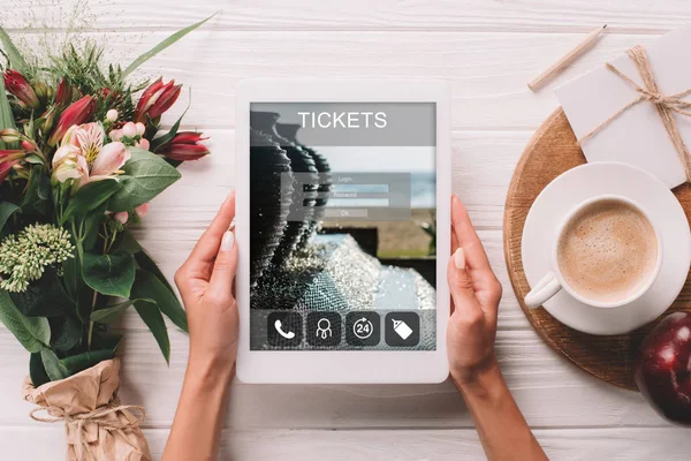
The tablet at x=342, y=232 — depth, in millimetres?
The depth is 713 millimetres.
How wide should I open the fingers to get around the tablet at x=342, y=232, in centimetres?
Around 17.0 centimetres across.
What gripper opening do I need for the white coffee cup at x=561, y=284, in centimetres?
7.8 centimetres wide.
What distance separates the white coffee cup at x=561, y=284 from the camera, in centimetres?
The depth is 68.1 centimetres.
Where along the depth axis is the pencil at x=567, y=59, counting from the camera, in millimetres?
It's about 759 millimetres away.
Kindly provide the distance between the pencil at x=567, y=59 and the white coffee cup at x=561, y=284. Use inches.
Close to 8.1 inches.
